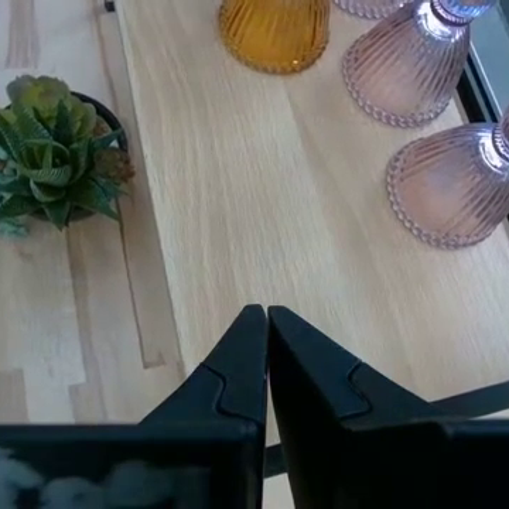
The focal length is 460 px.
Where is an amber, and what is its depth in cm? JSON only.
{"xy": [272, 28], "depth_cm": 25.7}
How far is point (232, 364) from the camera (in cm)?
7.5
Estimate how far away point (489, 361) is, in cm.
23.7
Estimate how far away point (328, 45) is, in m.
0.283
